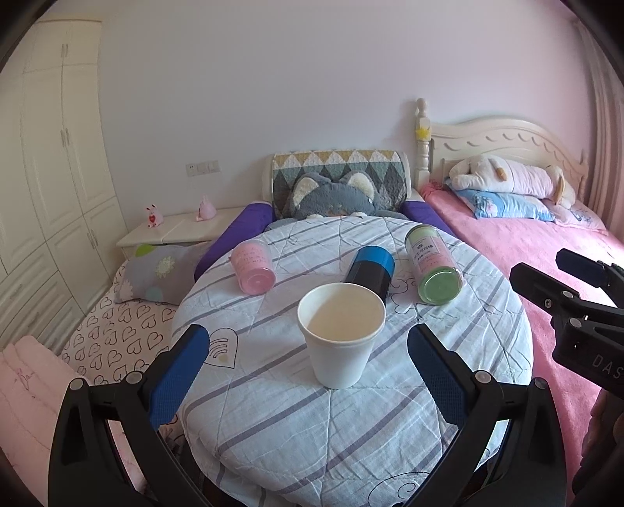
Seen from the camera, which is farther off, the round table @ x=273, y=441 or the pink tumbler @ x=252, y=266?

pink tumbler

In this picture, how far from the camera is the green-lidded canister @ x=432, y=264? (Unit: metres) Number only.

0.28

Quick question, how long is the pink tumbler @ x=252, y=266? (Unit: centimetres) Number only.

9

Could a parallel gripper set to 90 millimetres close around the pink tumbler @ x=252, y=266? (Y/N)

Y.

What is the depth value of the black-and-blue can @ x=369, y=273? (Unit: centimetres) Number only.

29

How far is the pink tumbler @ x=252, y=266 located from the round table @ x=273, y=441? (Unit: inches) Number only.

9

